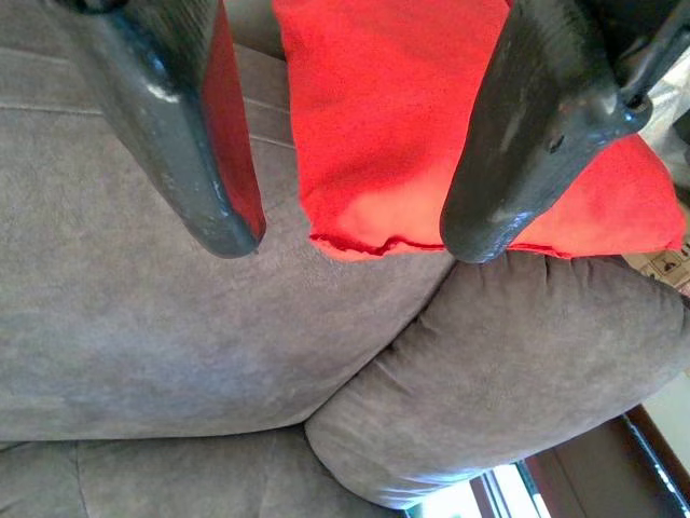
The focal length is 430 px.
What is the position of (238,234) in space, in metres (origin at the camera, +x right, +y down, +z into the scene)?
(-0.022, -0.005, 0.086)

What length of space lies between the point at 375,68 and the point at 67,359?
0.384m

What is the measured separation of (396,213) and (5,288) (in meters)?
0.313

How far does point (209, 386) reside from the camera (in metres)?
0.495

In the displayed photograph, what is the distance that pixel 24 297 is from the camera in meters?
0.336

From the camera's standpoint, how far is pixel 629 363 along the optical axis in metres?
0.394

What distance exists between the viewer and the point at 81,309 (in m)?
0.355

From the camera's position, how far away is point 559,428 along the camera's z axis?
47.4 centimetres

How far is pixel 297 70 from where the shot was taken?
361 mm

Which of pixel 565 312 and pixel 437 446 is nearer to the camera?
pixel 565 312

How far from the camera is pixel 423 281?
1.472 feet

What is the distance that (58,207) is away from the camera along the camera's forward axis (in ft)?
0.983

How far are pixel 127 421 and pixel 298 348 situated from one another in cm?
26.2

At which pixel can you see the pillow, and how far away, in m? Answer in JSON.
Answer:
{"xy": [399, 119], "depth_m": 0.248}

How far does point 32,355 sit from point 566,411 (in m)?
0.531

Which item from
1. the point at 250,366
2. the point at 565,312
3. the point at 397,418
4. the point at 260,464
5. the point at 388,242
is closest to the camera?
the point at 388,242

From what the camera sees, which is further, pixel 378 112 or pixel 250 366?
pixel 250 366

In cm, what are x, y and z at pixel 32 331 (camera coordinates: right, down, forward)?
(-27.4, 6.4, 36.4)
